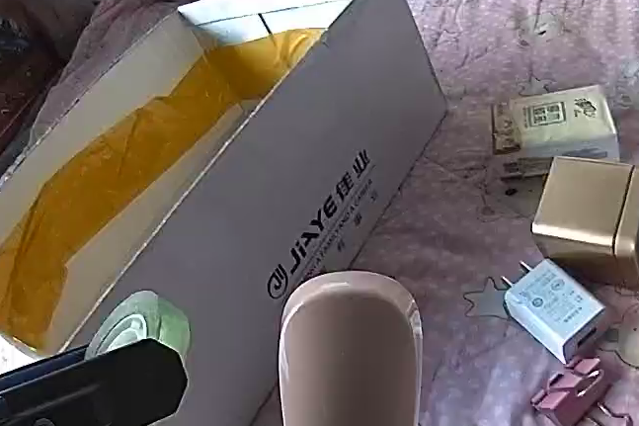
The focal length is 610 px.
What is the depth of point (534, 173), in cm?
34.7
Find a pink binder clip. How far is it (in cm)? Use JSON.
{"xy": [575, 393], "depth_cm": 24.7}
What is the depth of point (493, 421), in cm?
26.7
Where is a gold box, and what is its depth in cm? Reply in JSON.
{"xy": [597, 223], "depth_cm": 25.6}
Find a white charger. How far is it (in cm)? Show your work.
Pixel: (563, 317)
Endpoints: (532, 335), (577, 283)
Span in pixels = √((577 − 532)² + (335 − 283)²) = 69 px
True span ≈ 3.2 cm
Depth = focal length × true span / span in pixels = 610 × 3.2 / 69 = 28.3 cm
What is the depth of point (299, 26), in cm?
42.4
